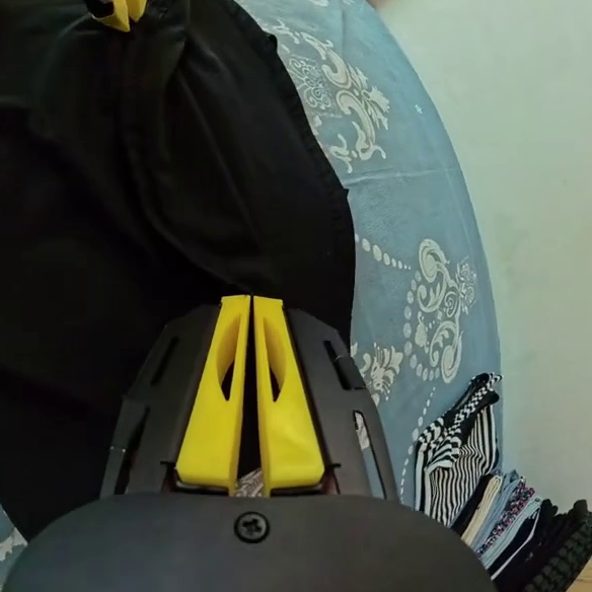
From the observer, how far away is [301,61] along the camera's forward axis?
32.4 cm

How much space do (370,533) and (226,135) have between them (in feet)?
0.888

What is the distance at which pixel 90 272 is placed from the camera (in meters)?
0.150

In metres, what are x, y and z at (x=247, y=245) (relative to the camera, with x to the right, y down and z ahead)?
(-0.039, -0.041, 0.226)

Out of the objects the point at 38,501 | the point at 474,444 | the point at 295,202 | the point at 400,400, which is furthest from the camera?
the point at 474,444

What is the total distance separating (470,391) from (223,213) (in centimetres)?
51.2

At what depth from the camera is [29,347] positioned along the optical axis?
121mm

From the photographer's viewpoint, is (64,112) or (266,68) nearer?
(64,112)

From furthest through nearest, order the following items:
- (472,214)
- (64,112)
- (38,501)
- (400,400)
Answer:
(472,214) > (400,400) > (64,112) > (38,501)

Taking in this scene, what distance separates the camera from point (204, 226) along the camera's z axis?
8.02 inches

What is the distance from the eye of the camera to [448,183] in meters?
0.528

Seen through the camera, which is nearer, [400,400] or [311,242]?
[311,242]

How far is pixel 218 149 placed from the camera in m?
0.218

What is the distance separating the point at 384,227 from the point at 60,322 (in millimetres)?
364

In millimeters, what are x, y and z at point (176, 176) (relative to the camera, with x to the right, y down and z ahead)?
(-88, -92, 193)

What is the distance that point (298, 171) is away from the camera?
0.892ft

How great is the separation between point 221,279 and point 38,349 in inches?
5.40

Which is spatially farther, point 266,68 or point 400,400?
point 400,400

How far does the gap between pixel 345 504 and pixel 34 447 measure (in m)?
0.191

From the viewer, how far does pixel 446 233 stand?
19.03 inches

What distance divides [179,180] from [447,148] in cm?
62.9

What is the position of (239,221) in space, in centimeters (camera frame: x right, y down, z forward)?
(-4.5, -6.1, 22.4)

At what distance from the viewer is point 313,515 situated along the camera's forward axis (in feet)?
0.150
